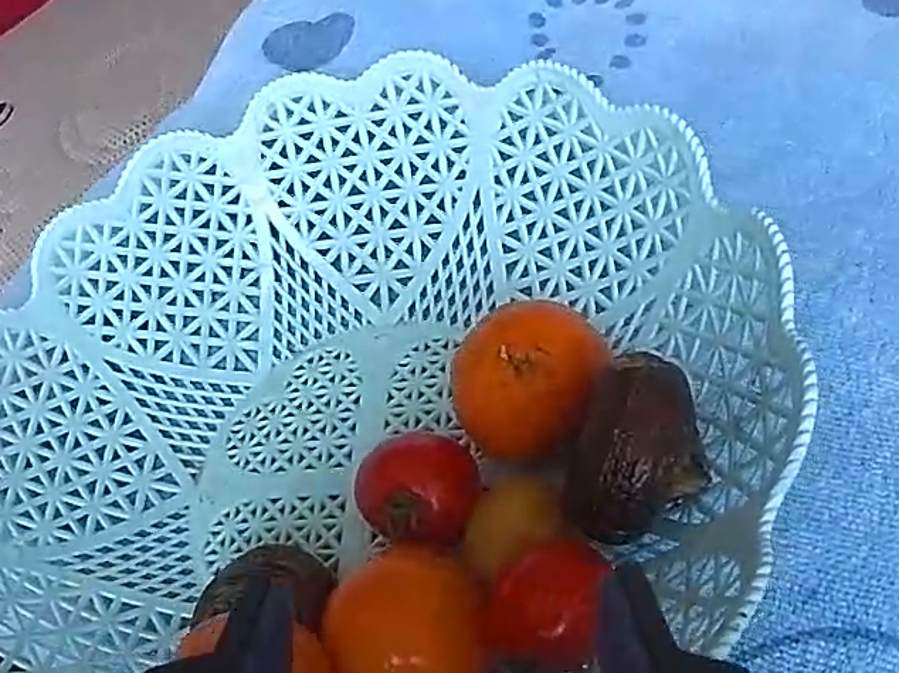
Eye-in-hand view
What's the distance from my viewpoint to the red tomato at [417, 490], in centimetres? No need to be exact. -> 19 cm
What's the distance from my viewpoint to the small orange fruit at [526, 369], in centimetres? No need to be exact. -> 20 cm
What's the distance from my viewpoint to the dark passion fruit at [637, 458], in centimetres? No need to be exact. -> 16 cm
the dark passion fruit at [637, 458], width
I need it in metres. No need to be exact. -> 0.03 m
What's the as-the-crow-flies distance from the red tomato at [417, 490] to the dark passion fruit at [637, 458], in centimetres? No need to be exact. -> 5 cm
